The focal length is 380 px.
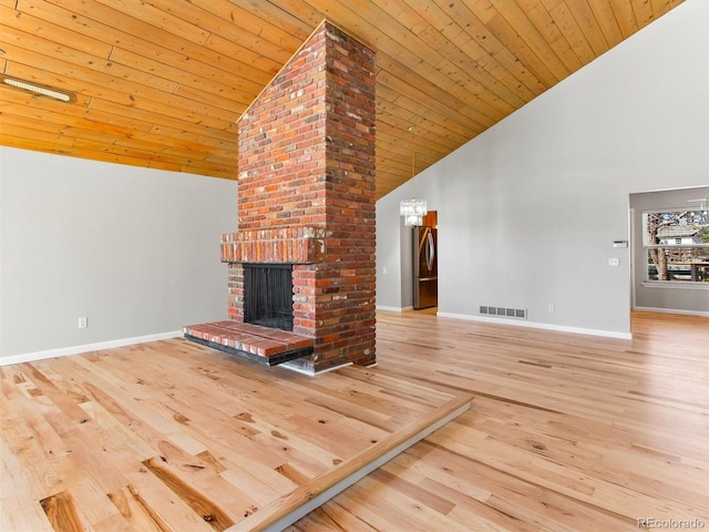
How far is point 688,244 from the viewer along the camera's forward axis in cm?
697

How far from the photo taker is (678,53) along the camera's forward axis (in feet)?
15.8

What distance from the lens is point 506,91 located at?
534 centimetres

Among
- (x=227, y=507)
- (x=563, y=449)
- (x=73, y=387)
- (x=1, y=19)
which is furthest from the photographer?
(x=73, y=387)

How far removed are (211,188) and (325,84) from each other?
2.96 m

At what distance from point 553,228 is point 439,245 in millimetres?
1958

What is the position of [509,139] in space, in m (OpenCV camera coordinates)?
(2.52, -2.07, 6.13)

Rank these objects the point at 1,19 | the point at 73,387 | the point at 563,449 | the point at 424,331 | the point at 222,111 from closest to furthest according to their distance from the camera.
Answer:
the point at 563,449 < the point at 1,19 < the point at 73,387 < the point at 222,111 < the point at 424,331

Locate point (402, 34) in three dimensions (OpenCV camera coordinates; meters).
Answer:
(0.47, -2.25, 3.66)

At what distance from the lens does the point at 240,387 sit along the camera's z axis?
305cm

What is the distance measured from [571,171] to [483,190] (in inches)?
52.6

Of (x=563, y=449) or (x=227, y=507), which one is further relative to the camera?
(x=563, y=449)

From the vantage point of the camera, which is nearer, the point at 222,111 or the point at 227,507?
the point at 227,507

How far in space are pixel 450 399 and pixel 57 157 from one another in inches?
190

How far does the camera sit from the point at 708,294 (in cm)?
678

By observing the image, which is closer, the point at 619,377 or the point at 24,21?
the point at 24,21

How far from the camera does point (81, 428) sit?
7.79ft

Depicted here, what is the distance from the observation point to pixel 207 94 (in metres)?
3.89

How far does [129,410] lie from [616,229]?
5.98m

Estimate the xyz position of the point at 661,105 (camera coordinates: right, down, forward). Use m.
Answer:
(4.02, -2.09, 4.90)

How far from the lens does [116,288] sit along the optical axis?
186 inches

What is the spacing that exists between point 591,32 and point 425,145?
2.51 meters

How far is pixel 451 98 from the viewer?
5.05 metres
